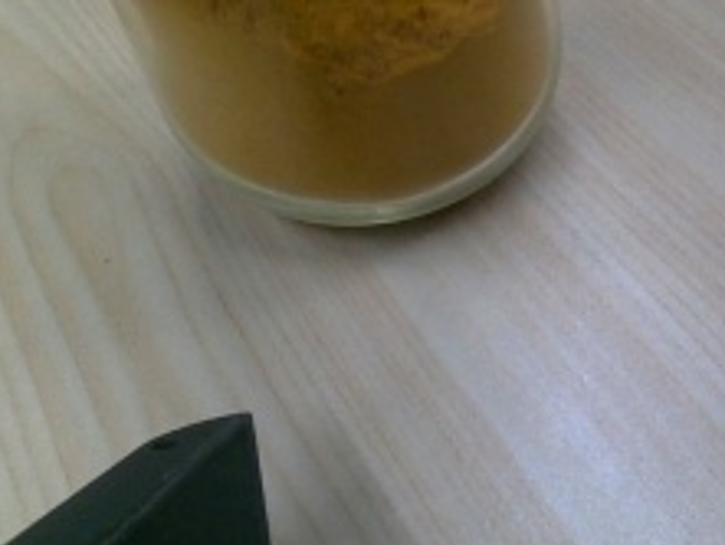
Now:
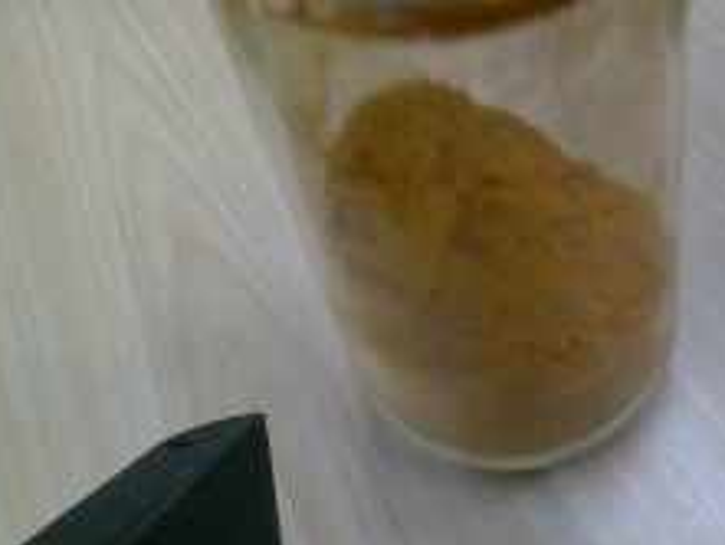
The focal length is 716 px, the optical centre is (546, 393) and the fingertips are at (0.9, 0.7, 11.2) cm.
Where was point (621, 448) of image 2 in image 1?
[501, 210]
